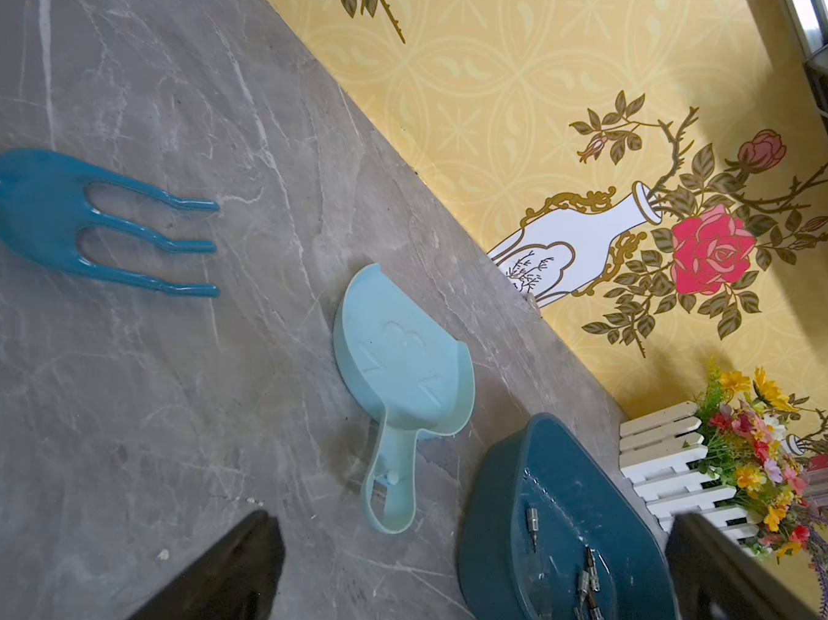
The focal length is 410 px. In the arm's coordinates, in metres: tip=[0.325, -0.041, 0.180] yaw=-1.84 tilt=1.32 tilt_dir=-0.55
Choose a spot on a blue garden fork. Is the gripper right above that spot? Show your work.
Blue garden fork: at (44, 214)
Spot straight below the gripper: (182, 611)
Error right in the image ≈ -0.129 m
Error up in the image ≈ 0.139 m
Image right, in the arm's axes = (cos(yaw), sin(yaw)) = (cos(-1.84), sin(-1.84)) = (-0.266, -0.964)
Image up, in the arm's axes = (-sin(yaw), cos(yaw)) = (0.964, -0.266)
Move = error right × image right + error up × image up = -0.129 × (-0.266, -0.964) + 0.139 × (0.964, -0.266) = (0.168, 0.087) m
New position = tip + move = (0.325, -0.041) + (0.168, 0.087) = (0.493, 0.046) m
Length of the move = √(0.168² + 0.087²) = 0.189 m
Lined up (within 0.02 m)? 0.189 ≥ 0.02, so no
